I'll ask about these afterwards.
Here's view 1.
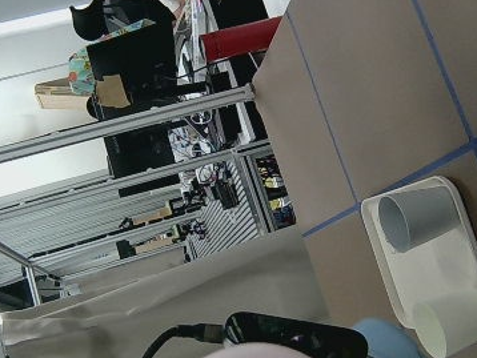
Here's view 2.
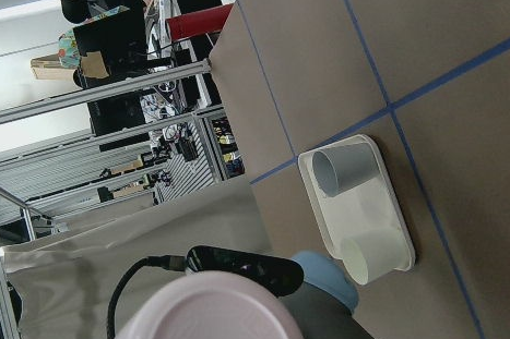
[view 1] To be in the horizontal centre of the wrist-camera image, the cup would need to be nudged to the left.
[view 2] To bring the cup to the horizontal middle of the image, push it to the left.
